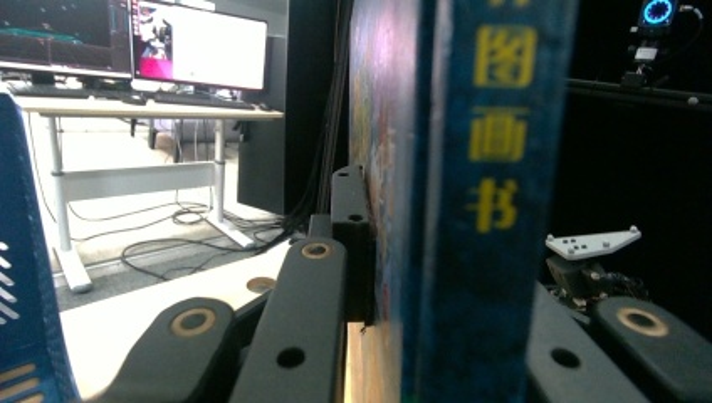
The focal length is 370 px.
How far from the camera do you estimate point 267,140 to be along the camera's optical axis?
1982 millimetres

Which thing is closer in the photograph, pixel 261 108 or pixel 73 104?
pixel 73 104

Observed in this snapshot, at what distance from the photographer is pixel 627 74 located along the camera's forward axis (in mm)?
972

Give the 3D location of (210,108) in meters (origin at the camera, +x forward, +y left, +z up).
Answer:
(1.670, 0.668, 0.429)

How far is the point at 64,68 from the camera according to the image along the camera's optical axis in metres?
1.496

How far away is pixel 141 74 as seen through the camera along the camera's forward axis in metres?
1.747

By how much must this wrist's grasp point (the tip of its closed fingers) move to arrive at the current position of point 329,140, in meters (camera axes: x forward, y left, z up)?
(1.569, 0.130, 0.285)

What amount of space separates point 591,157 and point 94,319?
123.8cm

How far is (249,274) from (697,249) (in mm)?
1131

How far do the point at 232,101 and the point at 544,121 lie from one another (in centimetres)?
202.2

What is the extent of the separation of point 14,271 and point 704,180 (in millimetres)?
1354

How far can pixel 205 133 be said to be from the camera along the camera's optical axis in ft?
9.411

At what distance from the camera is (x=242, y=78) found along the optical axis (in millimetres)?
1934

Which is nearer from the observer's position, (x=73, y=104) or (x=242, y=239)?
(x=73, y=104)

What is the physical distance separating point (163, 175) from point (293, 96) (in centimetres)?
80.5

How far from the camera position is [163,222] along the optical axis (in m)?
2.163

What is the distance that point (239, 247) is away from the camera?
1999mm

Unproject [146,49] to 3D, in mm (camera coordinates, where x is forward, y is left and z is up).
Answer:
(1721, 995, 725)

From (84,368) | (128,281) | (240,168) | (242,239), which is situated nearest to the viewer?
(84,368)

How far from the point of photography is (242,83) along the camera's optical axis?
1941 millimetres

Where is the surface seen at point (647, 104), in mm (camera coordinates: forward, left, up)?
(968, -780, 259)

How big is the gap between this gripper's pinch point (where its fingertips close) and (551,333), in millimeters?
61

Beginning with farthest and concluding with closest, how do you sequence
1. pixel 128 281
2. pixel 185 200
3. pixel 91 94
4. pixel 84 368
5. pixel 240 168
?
pixel 185 200, pixel 240 168, pixel 128 281, pixel 91 94, pixel 84 368

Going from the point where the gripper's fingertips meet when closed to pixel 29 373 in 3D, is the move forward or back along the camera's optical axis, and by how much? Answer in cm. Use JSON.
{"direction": "forward", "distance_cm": 23.3}

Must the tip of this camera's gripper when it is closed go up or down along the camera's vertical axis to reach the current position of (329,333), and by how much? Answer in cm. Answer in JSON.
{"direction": "down", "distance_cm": 1.9}

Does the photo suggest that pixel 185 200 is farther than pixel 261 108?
Yes

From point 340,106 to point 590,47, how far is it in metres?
0.928
